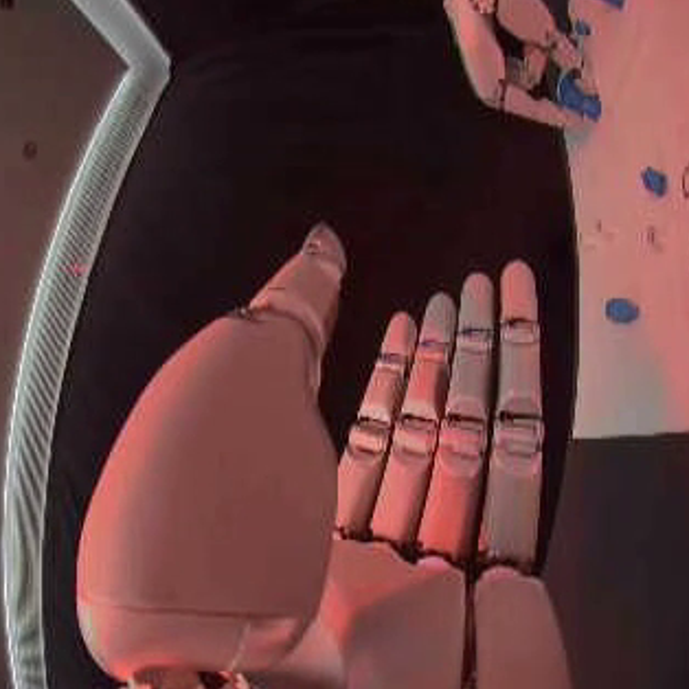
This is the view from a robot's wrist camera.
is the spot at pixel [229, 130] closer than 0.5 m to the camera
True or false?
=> false
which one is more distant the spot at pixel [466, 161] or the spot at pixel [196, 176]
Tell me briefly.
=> Looks like the spot at pixel [196, 176].
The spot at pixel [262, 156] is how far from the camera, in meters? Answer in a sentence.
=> It's roughly 0.940 m from the lens.
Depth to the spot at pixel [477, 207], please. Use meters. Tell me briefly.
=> Approximately 0.711 m.
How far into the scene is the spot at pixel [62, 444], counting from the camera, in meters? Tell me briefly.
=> Looks like 0.844 m.
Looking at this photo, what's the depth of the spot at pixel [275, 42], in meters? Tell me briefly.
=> Somewhere near 1.136 m.
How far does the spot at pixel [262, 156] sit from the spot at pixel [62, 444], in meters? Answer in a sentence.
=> I get 1.236 m.
